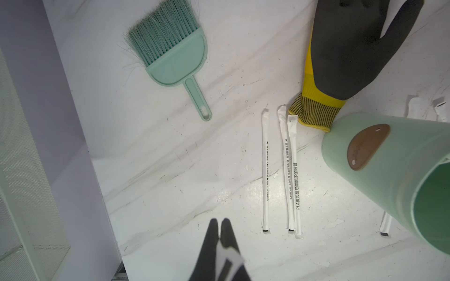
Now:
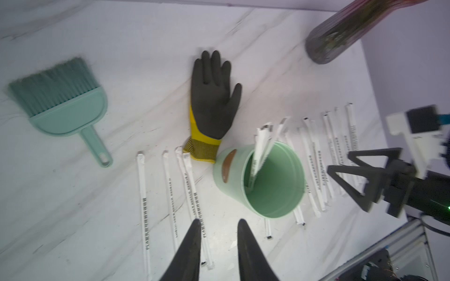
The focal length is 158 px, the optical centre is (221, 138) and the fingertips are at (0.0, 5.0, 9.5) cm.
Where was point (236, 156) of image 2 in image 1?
[388, 137]
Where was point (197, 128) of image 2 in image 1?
[313, 82]
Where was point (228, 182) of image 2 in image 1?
[361, 170]
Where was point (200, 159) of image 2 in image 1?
[310, 125]
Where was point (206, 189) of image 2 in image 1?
[308, 161]
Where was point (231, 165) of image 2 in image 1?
[378, 150]
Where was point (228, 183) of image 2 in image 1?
[359, 171]
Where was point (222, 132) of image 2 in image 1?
[354, 89]
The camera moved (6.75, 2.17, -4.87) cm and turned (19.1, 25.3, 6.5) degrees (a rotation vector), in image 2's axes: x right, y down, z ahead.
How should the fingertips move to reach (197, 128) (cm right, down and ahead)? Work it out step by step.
Same point in image 1: (313, 82)
Lens distortion: small
Corrected for the turn = (313, 82) rotated by (-19.1, -25.3, -6.5) degrees = (229, 136)
Parallax in x = 229 - 197 = 32 px
Pixels from centre = 229 - 221 = 8 px
Depth = (focal length × move right - pixels from centre × move ahead) / parallax = (158 × 6.75 - 8 × (-4.87)) / 32 = (1066.5 - (-38.96)) / 32 = 1105.46 / 32 = 34.5 cm
Right of the camera ≈ -5.3 cm
Down from the camera ≈ -2.0 cm
From the fingertips = (right, down, depth) - fingertips = (-5.3, -2.0, 34.5) - (0.0, 5.0, 9.5) = (-5.3, -7.0, 25.0) cm
Is that point where the fingertips would close? no
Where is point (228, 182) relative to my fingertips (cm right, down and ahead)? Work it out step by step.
Same point in image 1: (361, 170)
Lens distortion: small
Corrected for the turn = (361, 170) rotated by (-19.1, -25.3, -6.5) degrees = (279, 205)
Parallax in x = 279 - 228 = 51 px
Pixels from centre = 279 - 221 = 58 px
Depth = (focal length × move right - pixels from centre × move ahead) / parallax = (158 × 6.75 - 58 × (-4.87)) / 51 = (1066.5 - (-282.46)) / 51 = 1348.96 / 51 = 26.5 cm
Right of the camera ≈ 1.3 cm
Down from the camera ≈ 6.9 cm
From the fingertips = (right, down, depth) - fingertips = (1.3, 6.9, 26.5) - (0.0, 5.0, 9.5) = (1.3, 1.9, 17.0) cm
Is that point where the fingertips would close? no
